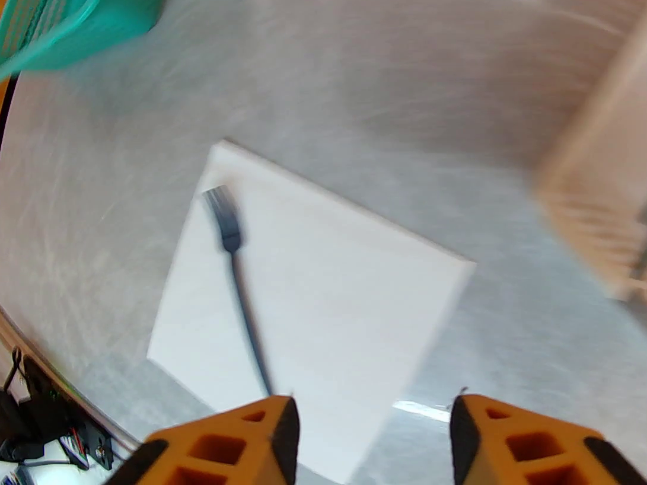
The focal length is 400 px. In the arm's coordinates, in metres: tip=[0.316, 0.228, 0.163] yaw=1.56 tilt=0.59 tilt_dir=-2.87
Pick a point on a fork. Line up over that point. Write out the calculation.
Fork: at (220, 199)
Spot straight below the gripper: (417, 300)
Offset right in the image ≈ -0.142 m
Offset up in the image ≈ 0.068 m
Image right, in the arm's axes = (cos(yaw), sin(yaw)) = (cos(1.56), sin(1.56)) = (0.011, 1.000)
Image up, in the arm's axes = (-sin(yaw), cos(yaw)) = (-1.000, 0.011)
Move = offset right * image right + offset up * image up = -0.142 * (0.011, 1.000) + 0.068 * (-1.000, 0.011) = (-0.070, -0.141) m
New position = tip + move = (0.316, 0.228) + (-0.070, -0.141) = (0.246, 0.087) m
Length of the move = sqrt((-0.070)^2 + (-0.141)^2) = 0.157 m
Lined up before moving (within 0.02 m)? 0.157 >= 0.02, so no
